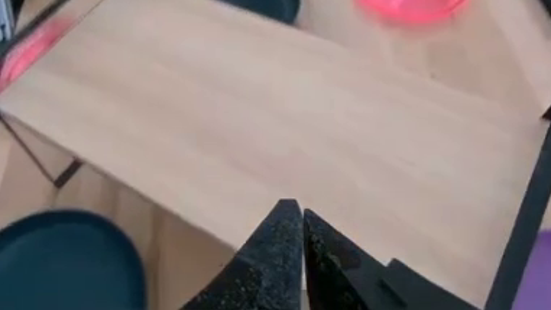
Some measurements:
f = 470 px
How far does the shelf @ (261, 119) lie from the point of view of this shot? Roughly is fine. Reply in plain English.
Its depth is about 0.35 m.
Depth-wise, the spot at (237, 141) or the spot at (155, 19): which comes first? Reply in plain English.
The spot at (237, 141) is nearer.
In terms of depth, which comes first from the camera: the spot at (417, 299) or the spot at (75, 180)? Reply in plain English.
The spot at (417, 299), by the look of it.
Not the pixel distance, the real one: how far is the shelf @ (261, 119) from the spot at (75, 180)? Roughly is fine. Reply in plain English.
It comes to 0.26 m.
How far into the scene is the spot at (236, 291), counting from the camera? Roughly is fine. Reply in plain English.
Looks like 0.06 m.
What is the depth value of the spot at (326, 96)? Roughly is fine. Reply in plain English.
Somewhere near 0.36 m.
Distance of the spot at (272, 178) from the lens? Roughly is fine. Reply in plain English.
The depth is 0.33 m.
